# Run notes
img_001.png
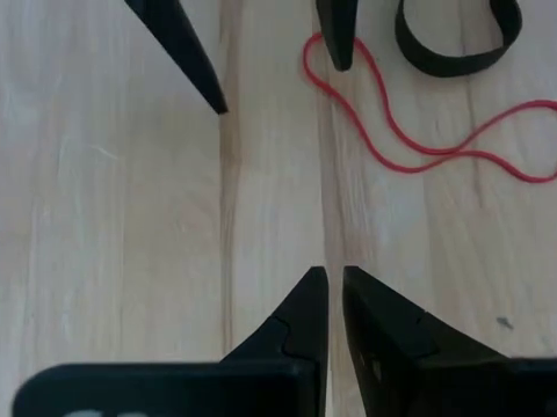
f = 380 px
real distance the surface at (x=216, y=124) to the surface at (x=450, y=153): 4.2 inches
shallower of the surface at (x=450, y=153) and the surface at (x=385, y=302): the surface at (x=385, y=302)
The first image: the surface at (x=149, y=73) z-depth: 7.4 inches
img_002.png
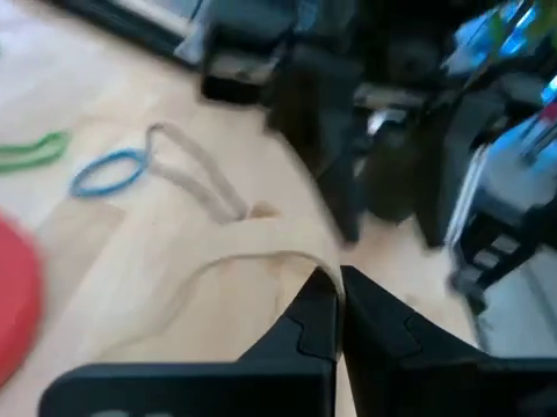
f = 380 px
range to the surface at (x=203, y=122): 18.2 inches
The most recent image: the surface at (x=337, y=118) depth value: 6.4 inches
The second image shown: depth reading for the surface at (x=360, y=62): 6.3 inches
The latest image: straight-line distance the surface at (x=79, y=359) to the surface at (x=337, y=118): 8.0 inches
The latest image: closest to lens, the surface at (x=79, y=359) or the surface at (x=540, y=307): the surface at (x=79, y=359)
